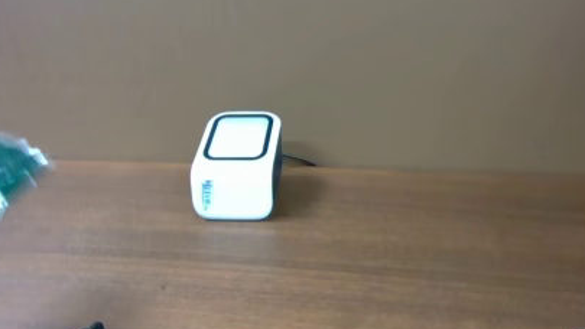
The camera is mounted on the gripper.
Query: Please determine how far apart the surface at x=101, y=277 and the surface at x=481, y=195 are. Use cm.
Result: 41.6 cm
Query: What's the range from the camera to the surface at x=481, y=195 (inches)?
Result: 21.2 in
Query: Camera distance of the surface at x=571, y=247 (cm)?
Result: 43.1 cm
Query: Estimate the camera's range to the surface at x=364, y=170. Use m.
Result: 0.624 m
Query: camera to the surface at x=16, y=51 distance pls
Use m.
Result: 0.671 m
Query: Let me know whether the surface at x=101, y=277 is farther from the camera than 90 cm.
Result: no
